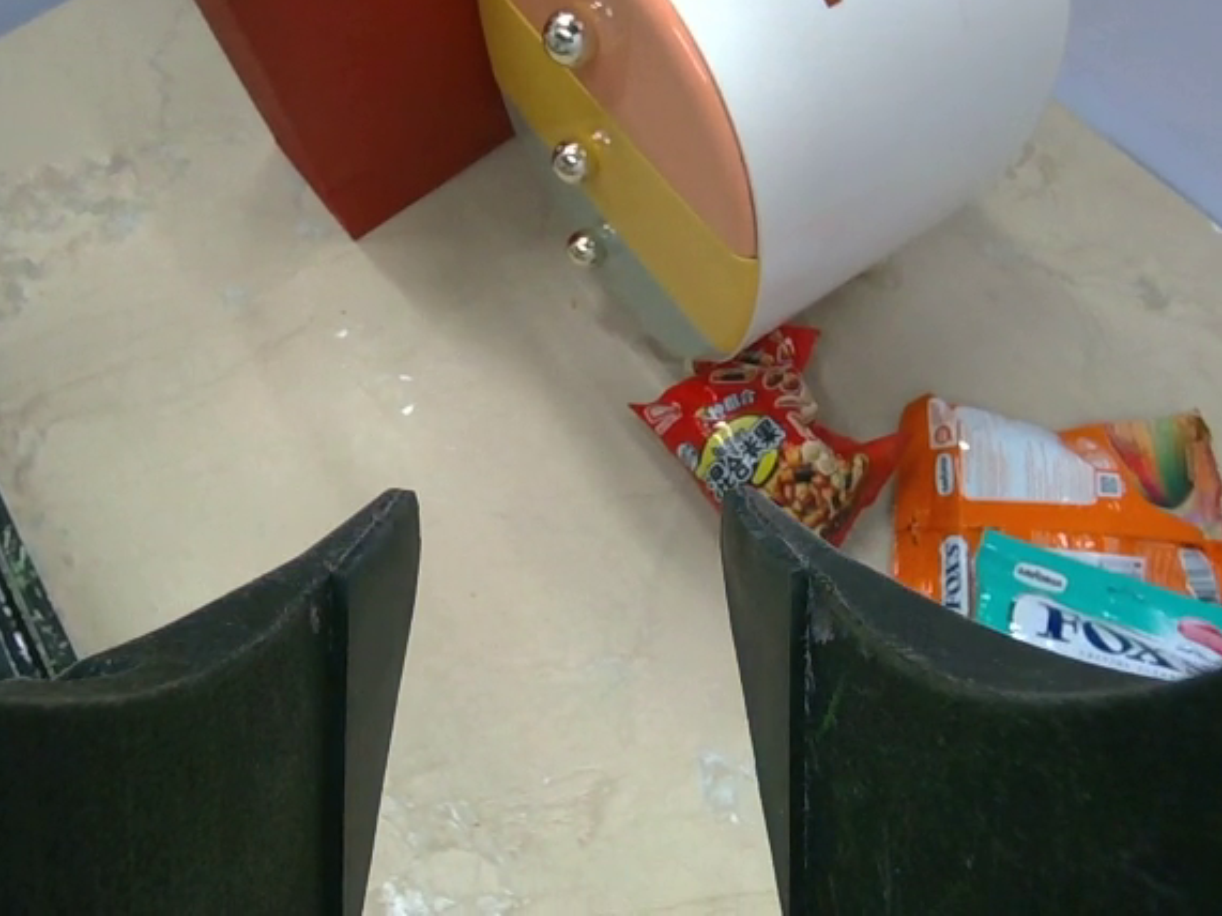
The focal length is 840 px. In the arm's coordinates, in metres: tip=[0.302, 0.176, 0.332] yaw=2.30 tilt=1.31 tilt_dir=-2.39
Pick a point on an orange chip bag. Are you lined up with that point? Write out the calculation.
Orange chip bag: pixel (1124, 497)
Spot straight below the gripper: (622, 690)
Gap right in the picture ~ 0.256 m
Gap up in the picture ~ 0.086 m
Picture right, in the arm's axes = (cos(yaw), sin(yaw)) = (cos(2.30), sin(2.30)) = (-0.666, 0.746)
Picture up, in the arm's axes = (-sin(yaw), cos(yaw)) = (-0.746, -0.666)
Move = gap right * picture right + gap up * picture up = 0.256 * (-0.666, 0.746) + 0.086 * (-0.746, -0.666) = (-0.235, 0.134) m
New position = tip + move = (0.302, 0.176) + (-0.235, 0.134) = (0.067, 0.310) m
Length of the move = sqrt((-0.235)**2 + 0.134**2) = 0.271 m
Lined up (within 0.02 m)? 0.271 >= 0.02, so no
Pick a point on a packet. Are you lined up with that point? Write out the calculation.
Packet: pixel (1058, 604)
Spot straight below the gripper: (622, 690)
Gap right in the picture ~ 0.212 m
Gap up in the picture ~ 0.033 m
Picture right, in the arm's axes = (cos(yaw), sin(yaw)) = (cos(2.30), sin(2.30)) = (-0.666, 0.746)
Picture up, in the arm's axes = (-sin(yaw), cos(yaw)) = (-0.746, -0.666)
Move = gap right * picture right + gap up * picture up = 0.212 * (-0.666, 0.746) + 0.033 * (-0.746, -0.666) = (-0.166, 0.136) m
New position = tip + move = (0.302, 0.176) + (-0.166, 0.136) = (0.136, 0.312) m
Length of the move = sqrt((-0.166)**2 + 0.136**2) = 0.215 m
Lined up (within 0.02 m)? 0.215 >= 0.02, so no
